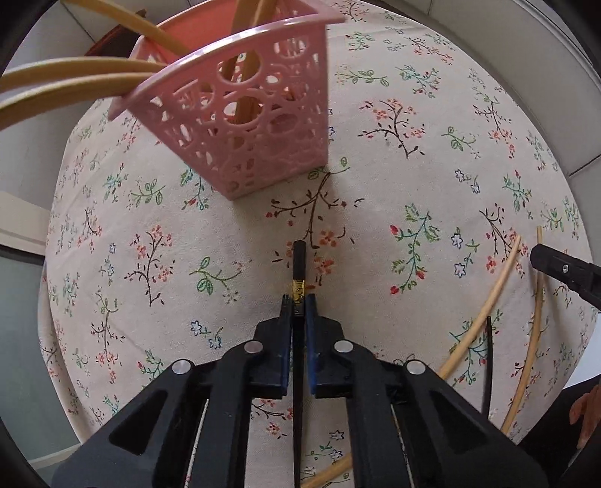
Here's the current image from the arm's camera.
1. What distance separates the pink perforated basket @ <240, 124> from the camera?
8.2 cm
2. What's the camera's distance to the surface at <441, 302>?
11.8 cm
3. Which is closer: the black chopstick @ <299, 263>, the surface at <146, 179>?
the black chopstick @ <299, 263>
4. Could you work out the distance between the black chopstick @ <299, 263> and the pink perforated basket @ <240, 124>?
7.8 cm
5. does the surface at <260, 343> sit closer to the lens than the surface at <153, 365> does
yes
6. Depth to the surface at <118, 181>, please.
16.2 cm
